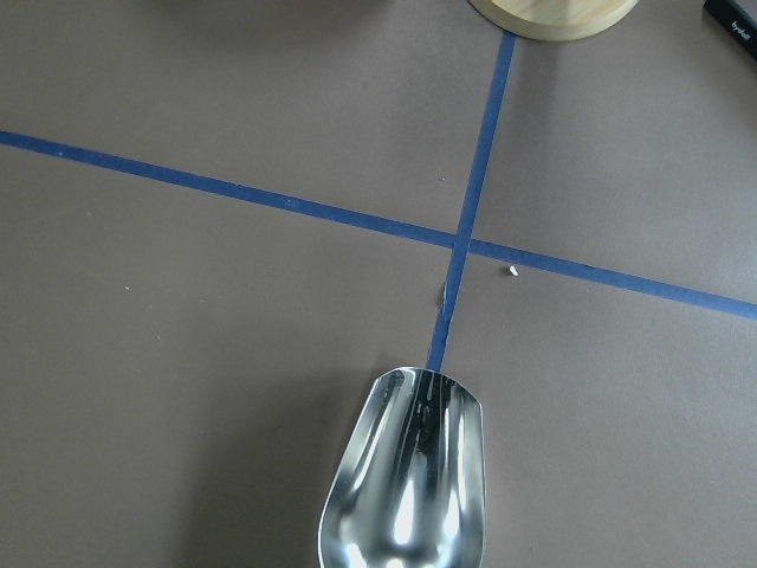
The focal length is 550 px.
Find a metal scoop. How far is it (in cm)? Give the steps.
Position in the image: (408, 472)
Endpoints: (338, 467), (484, 467)
Span in pixels = 484 - 338 = 146 px
Real span ≈ 9.2 cm
Depth = focal length × real span / span in pixels = 550 × 9.2 / 146 = 34.7 cm
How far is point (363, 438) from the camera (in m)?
0.34
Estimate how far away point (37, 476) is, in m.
0.36
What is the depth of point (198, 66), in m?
0.39
